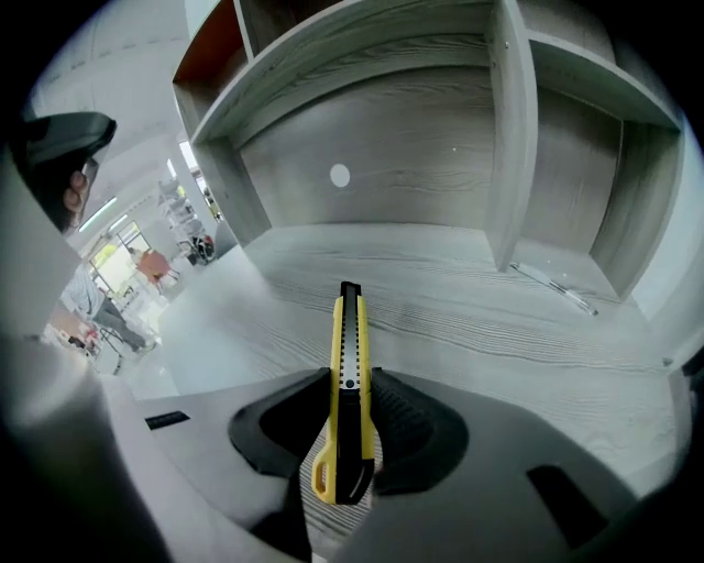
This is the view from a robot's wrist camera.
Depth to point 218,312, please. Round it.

25 centimeters

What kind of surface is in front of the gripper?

It is a pale grey desktop with a wood-grain pattern.

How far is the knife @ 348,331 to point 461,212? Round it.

31 centimeters

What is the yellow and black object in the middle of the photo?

It is a utility knife.

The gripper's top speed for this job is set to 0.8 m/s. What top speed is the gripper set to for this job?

The top speed is set to 0.8 m/s.

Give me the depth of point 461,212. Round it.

27 centimeters

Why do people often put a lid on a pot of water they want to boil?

A lid keeps the heat in, so the water boils sooner.

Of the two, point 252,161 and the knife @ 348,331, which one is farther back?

Point 252,161

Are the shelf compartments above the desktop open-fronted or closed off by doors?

The shelf compartments are open-fronted.

